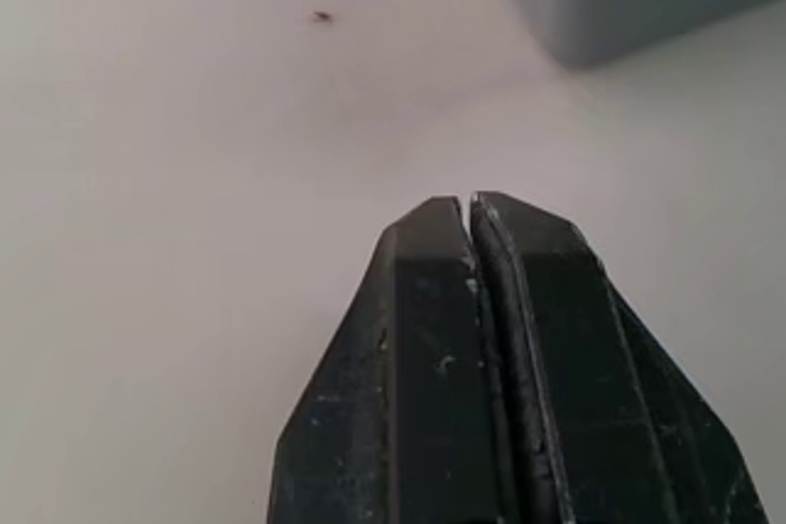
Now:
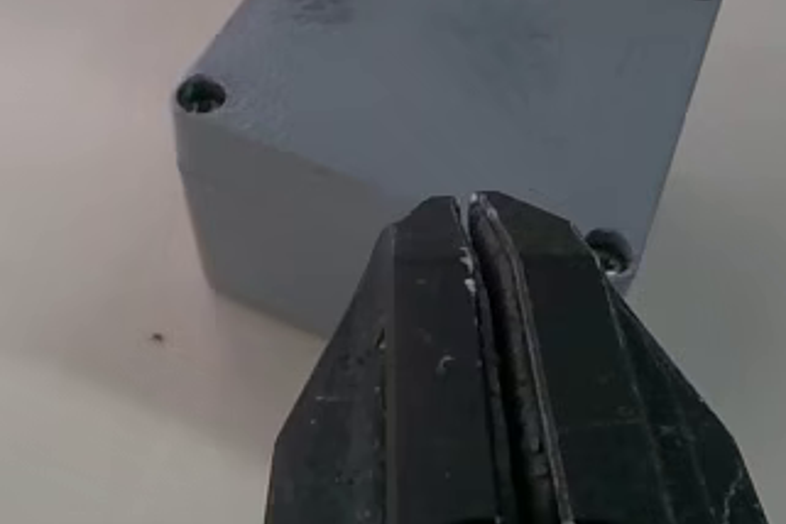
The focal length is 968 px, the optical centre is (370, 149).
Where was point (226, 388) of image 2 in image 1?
hidden
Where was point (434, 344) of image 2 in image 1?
on the gripper
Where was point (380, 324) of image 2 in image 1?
on the gripper
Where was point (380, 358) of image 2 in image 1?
on the gripper
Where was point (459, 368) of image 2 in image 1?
on the gripper
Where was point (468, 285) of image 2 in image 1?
on the gripper
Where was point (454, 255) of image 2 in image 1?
on the gripper
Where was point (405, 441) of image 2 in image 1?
on the gripper
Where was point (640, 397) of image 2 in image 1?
on the gripper
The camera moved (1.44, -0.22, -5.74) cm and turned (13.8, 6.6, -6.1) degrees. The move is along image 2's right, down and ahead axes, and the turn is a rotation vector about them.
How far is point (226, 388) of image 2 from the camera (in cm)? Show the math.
Match in image 1: hidden, so can't triangulate
Estimated depth ~ 15.9 cm
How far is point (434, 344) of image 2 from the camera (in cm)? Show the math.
Match in image 1: it moves with the camera, so can't triangulate
Estimated depth ~ 6.7 cm
